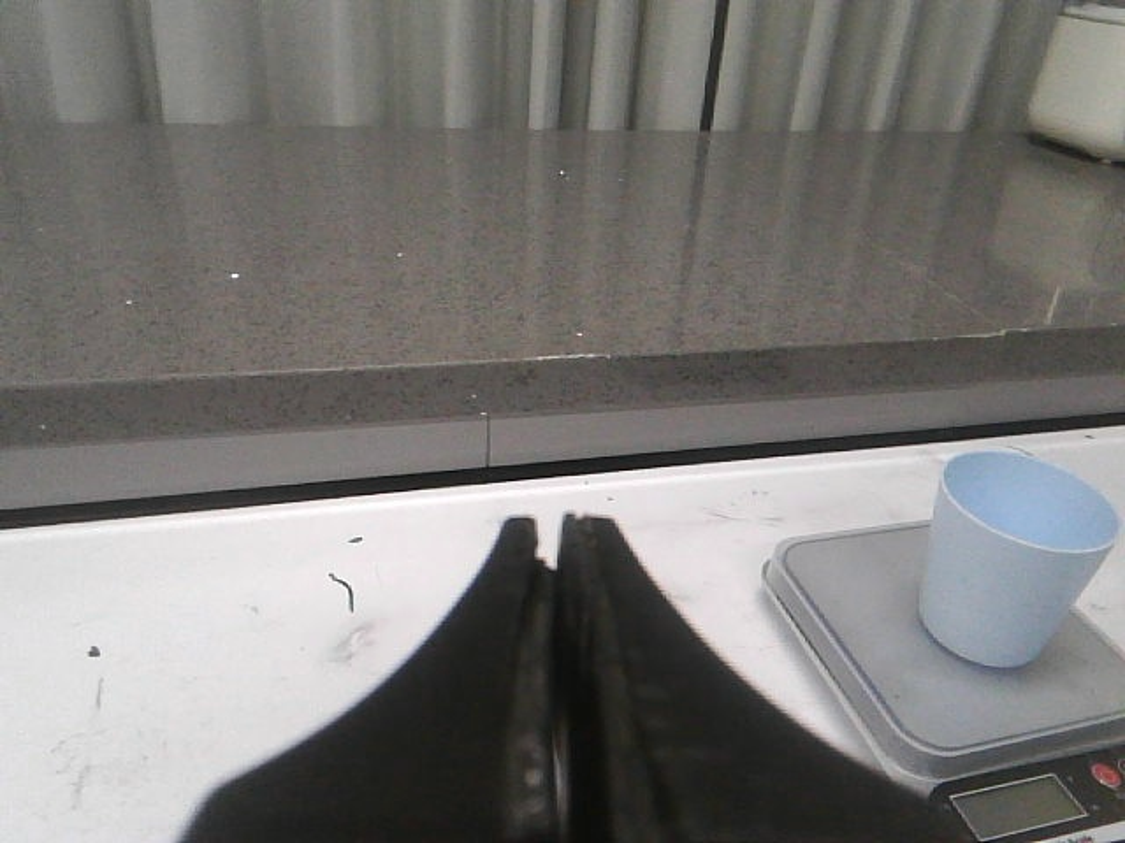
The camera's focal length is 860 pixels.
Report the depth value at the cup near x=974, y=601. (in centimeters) 39.4 cm from the camera.
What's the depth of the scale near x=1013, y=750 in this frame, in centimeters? I'd say 38.2 cm.
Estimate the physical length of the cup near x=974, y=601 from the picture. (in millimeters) Around 99 mm, longest side.
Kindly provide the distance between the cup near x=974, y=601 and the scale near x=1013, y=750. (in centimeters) roughly 6.5 cm
